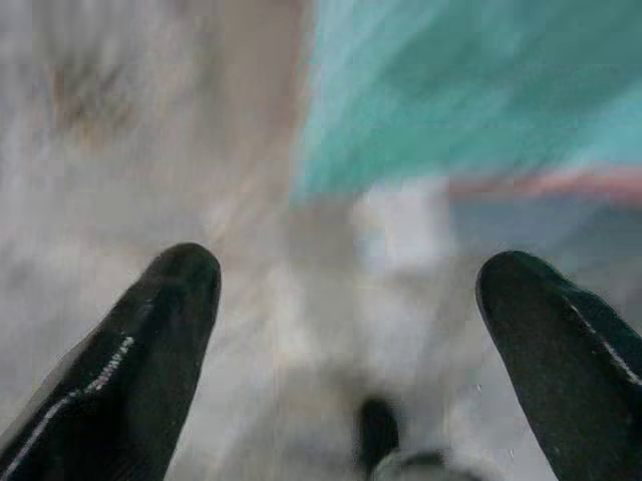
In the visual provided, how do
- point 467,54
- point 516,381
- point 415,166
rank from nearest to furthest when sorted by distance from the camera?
point 516,381, point 467,54, point 415,166

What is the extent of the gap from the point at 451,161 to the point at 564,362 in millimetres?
188

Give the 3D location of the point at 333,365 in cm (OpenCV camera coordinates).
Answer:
(1.1, 19.8, 65.7)

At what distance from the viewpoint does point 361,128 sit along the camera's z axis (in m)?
0.236

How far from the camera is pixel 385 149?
0.239m

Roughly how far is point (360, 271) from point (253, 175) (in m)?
0.243

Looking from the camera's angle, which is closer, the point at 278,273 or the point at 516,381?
the point at 516,381

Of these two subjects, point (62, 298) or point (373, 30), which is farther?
point (62, 298)

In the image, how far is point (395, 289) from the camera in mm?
662

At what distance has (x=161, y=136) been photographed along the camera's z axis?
0.716m

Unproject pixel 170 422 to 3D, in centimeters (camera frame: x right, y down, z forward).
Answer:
(-2.8, 3.2, 7.3)

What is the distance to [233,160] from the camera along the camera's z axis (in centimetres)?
70.1

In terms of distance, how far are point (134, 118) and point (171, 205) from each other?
17.6 centimetres

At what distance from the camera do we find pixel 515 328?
8.7 cm

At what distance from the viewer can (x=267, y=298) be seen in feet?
2.207

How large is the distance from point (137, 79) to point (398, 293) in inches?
23.46

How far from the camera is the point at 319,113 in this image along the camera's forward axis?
0.784 feet

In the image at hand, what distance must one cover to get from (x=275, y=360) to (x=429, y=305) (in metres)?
0.264

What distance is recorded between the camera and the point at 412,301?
25.95 inches

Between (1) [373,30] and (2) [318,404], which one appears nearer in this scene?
(1) [373,30]

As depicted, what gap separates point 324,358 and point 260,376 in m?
0.108

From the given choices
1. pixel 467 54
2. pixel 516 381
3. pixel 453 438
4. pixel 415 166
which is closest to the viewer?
pixel 516 381

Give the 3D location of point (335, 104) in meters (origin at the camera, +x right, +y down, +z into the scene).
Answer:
(0.005, -0.079, 0.235)
